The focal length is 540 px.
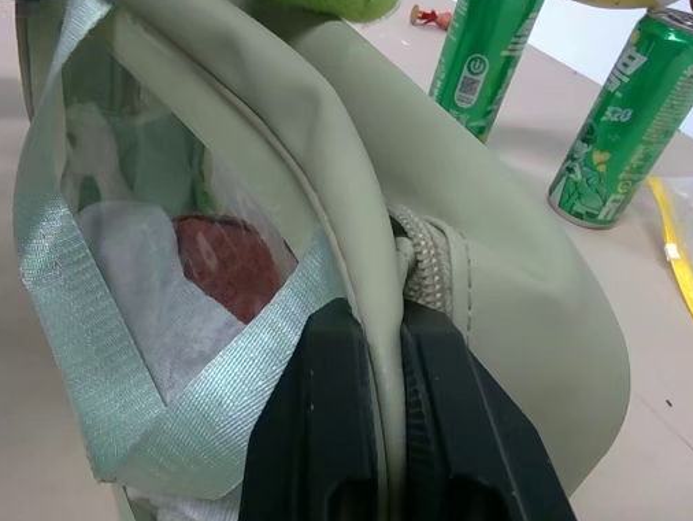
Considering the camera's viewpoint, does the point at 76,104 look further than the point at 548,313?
Yes

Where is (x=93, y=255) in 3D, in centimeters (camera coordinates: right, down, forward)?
(-8.9, -0.2, 18.7)

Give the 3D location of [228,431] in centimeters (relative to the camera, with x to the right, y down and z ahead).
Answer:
(-2.4, 3.5, 11.1)

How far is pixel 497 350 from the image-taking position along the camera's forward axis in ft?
0.32

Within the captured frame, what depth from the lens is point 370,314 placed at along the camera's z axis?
0.274 ft

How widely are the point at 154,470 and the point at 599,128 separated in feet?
1.17

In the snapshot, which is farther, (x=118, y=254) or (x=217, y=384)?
(x=118, y=254)

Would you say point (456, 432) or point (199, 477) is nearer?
point (456, 432)

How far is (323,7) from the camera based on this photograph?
14.7 cm

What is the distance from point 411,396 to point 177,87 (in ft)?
0.34

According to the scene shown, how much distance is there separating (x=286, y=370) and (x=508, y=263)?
0.05 meters

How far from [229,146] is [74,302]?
0.272 ft

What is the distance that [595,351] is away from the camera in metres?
0.10

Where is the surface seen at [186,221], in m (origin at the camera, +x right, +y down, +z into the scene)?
(-0.063, -0.015, 0.212)

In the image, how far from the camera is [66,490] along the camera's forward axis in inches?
7.34

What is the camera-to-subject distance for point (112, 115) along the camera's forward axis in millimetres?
195

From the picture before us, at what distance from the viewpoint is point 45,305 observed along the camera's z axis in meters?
0.17

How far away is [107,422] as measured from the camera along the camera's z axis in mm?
145

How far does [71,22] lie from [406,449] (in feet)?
0.52

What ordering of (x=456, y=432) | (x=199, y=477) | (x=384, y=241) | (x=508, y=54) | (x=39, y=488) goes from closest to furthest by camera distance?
(x=456, y=432) < (x=384, y=241) < (x=199, y=477) < (x=39, y=488) < (x=508, y=54)

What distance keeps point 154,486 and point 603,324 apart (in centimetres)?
10.8

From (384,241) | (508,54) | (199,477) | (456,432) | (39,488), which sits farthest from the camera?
(508,54)

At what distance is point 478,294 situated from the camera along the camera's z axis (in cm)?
9.5
